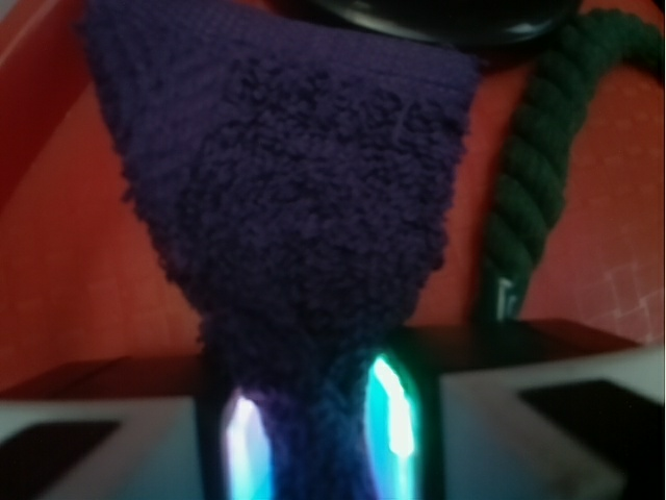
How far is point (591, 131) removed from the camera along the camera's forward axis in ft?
0.277
